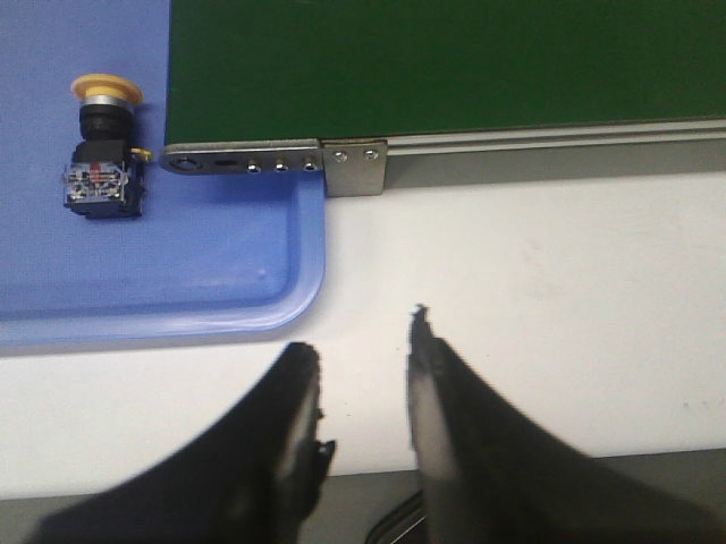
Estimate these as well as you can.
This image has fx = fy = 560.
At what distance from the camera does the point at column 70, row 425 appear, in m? 0.301 m
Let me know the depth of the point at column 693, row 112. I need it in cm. 27.0 cm
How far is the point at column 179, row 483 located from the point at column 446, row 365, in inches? 2.1 in
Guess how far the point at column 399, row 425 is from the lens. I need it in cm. 30.4 cm
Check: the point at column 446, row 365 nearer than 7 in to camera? yes
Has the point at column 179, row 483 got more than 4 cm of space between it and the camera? yes
